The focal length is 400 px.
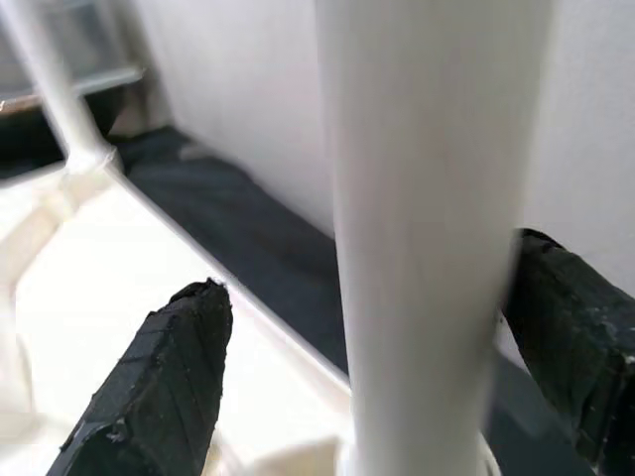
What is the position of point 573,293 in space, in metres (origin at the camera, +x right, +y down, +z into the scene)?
(0.045, 0.010, 0.070)

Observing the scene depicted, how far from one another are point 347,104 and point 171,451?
6.4 centimetres

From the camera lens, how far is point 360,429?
0.104 meters

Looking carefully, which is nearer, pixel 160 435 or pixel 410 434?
pixel 160 435

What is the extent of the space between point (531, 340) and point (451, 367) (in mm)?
16

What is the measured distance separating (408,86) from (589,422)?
6.0 centimetres

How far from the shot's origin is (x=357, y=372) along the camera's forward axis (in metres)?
0.094

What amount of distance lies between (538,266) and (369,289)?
0.034 meters

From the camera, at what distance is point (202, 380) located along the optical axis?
8.1 cm

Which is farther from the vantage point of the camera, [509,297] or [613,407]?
[509,297]

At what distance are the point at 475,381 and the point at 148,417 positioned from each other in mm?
67

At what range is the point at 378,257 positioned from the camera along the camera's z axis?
7.3cm

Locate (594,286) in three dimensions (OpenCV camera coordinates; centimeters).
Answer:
(4.9, 0.9, 7.2)

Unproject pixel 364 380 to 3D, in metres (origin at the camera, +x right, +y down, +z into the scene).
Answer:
(0.011, 0.034, 0.093)

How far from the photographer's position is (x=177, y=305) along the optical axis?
0.084m

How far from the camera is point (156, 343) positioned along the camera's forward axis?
7.0 cm

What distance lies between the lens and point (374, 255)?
7.3cm

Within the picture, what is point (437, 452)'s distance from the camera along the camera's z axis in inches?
3.77

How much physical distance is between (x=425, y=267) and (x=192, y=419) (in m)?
0.051

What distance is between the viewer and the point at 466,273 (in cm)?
7.3
